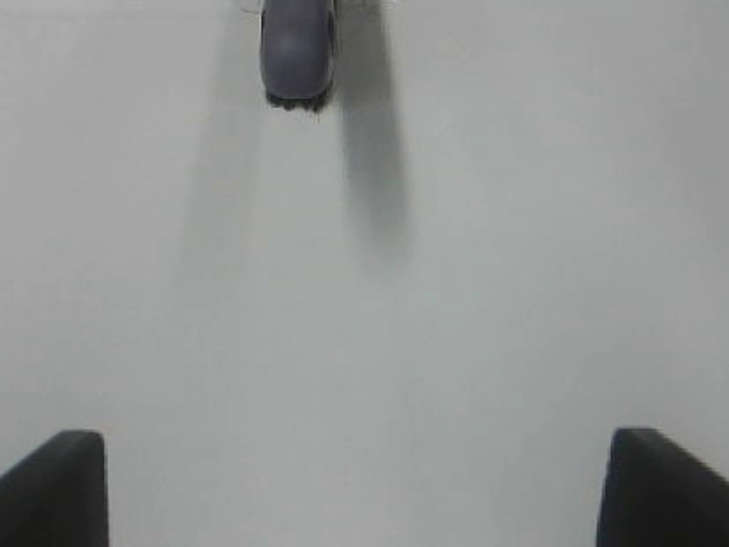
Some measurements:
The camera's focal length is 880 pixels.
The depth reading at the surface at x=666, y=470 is 10.4cm.
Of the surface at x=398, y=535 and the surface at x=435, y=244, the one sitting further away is the surface at x=435, y=244.
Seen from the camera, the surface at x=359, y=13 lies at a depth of 54.3cm.
